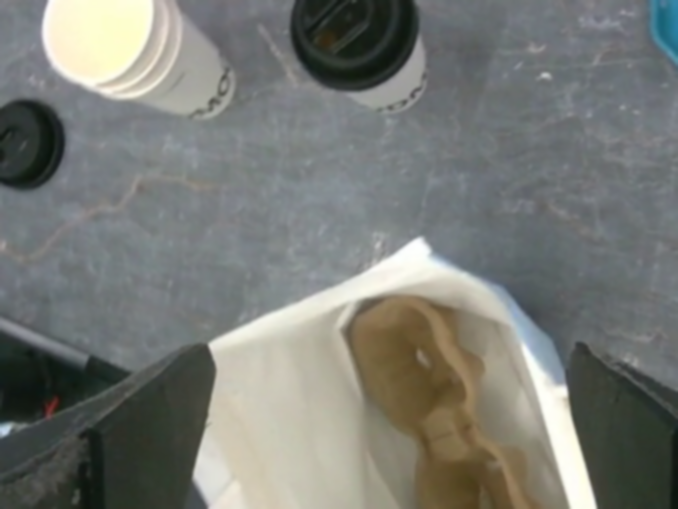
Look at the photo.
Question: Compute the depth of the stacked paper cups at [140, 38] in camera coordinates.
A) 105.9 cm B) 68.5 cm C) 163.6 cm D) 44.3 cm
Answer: D

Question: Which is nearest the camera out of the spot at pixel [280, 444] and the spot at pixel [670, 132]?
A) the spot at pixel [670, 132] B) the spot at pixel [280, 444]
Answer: B

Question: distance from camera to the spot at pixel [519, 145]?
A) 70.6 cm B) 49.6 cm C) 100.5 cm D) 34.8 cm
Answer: B

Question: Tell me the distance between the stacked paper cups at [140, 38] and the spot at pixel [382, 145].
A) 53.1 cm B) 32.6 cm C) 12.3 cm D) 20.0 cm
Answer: D

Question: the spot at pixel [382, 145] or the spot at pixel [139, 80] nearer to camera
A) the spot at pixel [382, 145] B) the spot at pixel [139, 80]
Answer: B

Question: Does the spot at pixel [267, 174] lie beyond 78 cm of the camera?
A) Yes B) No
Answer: B

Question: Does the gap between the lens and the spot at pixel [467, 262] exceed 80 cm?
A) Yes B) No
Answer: B

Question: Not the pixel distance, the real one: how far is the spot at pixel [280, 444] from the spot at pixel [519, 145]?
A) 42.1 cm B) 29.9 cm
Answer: B

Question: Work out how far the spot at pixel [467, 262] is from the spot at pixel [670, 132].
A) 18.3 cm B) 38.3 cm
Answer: A

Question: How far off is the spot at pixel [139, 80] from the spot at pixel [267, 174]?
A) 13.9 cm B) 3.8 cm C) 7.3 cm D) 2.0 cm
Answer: A

